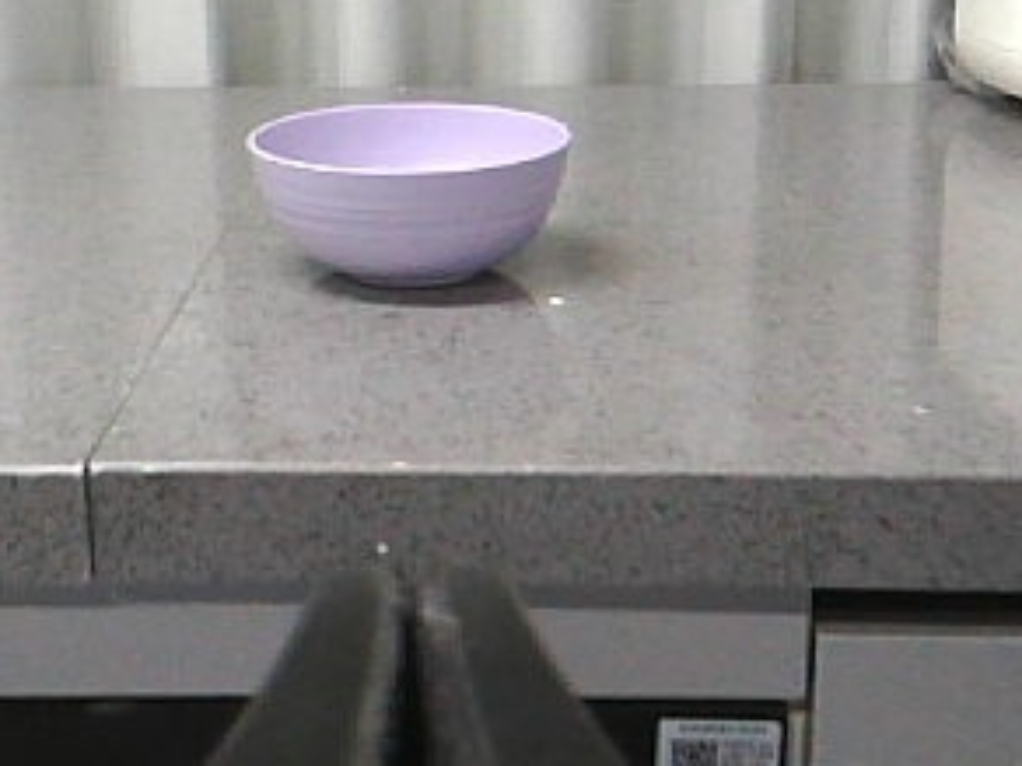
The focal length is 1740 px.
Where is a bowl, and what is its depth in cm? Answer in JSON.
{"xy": [404, 194], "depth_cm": 64.9}
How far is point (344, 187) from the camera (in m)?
0.653
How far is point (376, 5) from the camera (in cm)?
112.5
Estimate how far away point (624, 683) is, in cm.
55.5
